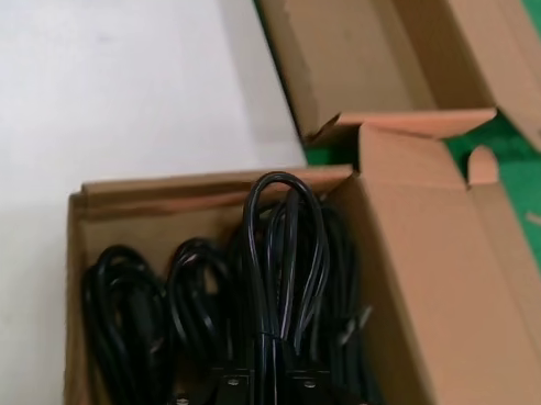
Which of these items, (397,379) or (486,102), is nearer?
(397,379)

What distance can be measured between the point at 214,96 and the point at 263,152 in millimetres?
60

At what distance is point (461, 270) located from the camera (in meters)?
0.370

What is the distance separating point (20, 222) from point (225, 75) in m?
0.195

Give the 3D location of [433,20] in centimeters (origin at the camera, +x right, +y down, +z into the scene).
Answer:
(16.7, -18.8, 44.8)

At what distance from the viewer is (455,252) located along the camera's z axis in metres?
0.374

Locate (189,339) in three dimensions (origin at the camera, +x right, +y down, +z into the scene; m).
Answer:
(-0.047, 0.079, 0.247)

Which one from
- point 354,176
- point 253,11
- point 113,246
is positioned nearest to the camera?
point 113,246

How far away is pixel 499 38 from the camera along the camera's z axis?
504mm

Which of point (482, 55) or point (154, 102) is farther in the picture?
point (482, 55)

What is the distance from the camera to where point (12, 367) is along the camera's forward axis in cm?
22.9

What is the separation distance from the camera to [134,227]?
27.9cm

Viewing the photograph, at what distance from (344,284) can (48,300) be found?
18.5cm

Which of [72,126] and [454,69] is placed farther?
[454,69]

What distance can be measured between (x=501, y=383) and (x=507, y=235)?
13.9 cm

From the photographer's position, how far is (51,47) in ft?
0.993

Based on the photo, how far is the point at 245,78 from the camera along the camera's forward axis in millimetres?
364

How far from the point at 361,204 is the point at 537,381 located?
0.226 m

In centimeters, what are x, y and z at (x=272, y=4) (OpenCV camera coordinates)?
(0.1, -17.3, 37.2)

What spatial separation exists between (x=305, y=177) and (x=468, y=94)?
23.2cm

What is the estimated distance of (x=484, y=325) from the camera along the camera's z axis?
36.3cm

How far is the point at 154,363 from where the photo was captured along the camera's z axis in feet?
0.782

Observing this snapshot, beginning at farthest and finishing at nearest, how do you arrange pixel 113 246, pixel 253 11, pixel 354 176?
pixel 253 11
pixel 354 176
pixel 113 246
